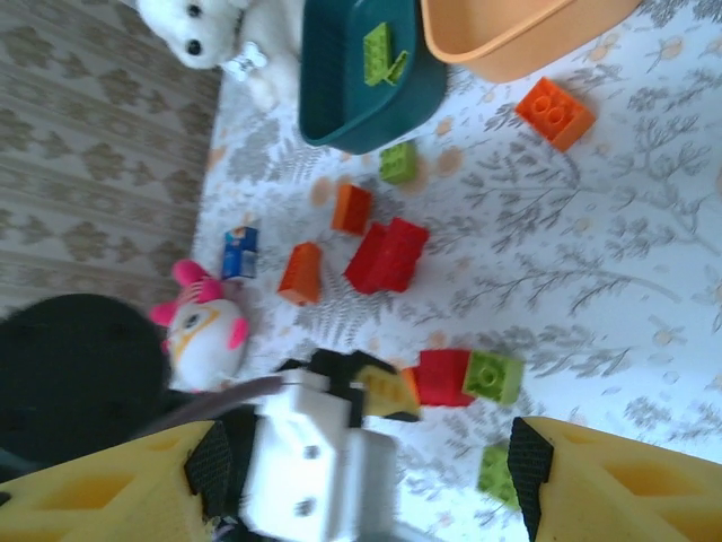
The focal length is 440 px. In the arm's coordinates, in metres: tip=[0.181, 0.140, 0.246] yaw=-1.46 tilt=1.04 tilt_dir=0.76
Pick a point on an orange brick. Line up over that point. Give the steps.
Orange brick: pixel (560, 117)
Going straight down, the gripper lands at: (662, 416)
Gap right in the picture ≈ -0.020 m
Gap up in the picture ≈ 0.204 m
Picture right, in the arm's axes = (cos(yaw), sin(yaw)) = (cos(-1.46), sin(-1.46)) = (0.111, -0.994)
Picture up, in the arm's axes = (-sin(yaw), cos(yaw)) = (0.994, 0.111)
Move = gap right × picture right + gap up × picture up = -0.020 × (0.111, -0.994) + 0.204 × (0.994, 0.111) = (0.201, 0.043) m
Goal = tip + move = (0.181, 0.140) + (0.201, 0.043) = (0.382, 0.183) m
Distance to move = √(0.201² + 0.043²) = 0.206 m
Already lined up (within 0.02 m)? 0.206 ≥ 0.02, so no
